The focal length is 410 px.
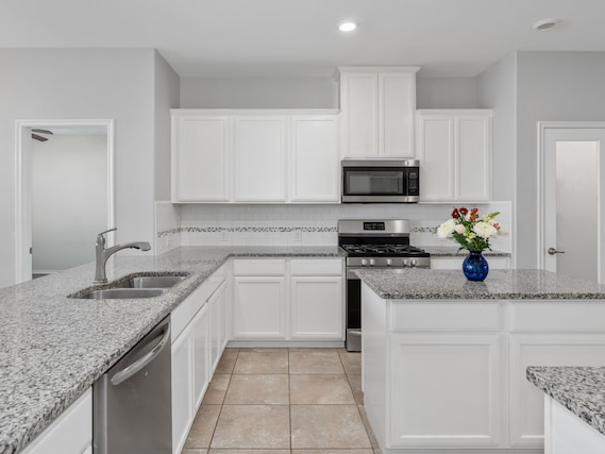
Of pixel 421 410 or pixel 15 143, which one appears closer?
pixel 421 410

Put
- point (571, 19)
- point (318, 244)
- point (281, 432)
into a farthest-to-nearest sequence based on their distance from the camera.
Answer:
point (318, 244)
point (571, 19)
point (281, 432)

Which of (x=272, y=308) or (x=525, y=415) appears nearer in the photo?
(x=525, y=415)

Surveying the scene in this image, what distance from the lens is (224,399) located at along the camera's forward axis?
2.83 meters

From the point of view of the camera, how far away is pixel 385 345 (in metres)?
2.03

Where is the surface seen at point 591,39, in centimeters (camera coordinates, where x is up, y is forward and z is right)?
(156, 337, 241)

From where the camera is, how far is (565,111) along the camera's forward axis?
365 centimetres

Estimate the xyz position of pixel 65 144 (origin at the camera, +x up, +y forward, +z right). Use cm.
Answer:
(144, 734, -412)

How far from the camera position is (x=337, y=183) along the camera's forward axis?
13.5 ft

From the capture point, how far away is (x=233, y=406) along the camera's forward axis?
2.71m

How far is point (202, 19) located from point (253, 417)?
2782 millimetres

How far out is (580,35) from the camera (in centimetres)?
329

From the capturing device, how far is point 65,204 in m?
7.38

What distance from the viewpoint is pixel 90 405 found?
107 cm

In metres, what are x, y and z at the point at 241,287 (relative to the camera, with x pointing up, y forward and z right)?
(-0.56, 3.87, -0.56)

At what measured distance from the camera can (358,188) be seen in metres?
4.02

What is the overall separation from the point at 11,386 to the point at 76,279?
1571 millimetres

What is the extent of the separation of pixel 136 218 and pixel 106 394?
2.68 m

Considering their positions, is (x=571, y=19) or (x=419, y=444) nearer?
(x=419, y=444)

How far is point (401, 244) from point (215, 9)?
2.77m

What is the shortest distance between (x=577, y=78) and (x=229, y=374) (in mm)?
3970

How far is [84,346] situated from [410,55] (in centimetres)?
359

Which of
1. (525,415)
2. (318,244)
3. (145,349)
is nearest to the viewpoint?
(145,349)
